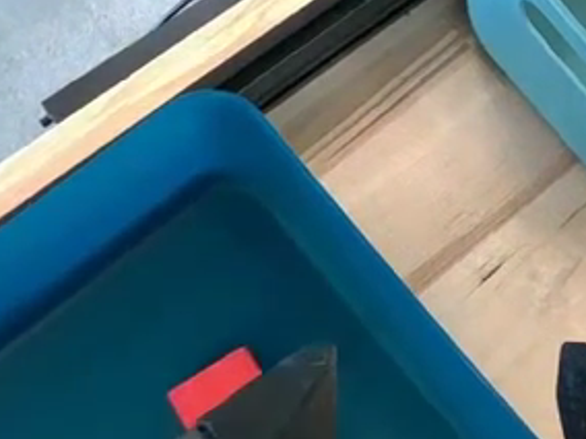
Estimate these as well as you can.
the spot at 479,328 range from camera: 10.0 inches.
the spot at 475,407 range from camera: 8.5 inches.
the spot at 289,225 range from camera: 10.3 inches.
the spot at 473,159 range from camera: 10.6 inches.
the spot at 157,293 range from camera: 10.2 inches.
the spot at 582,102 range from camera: 8.8 inches.
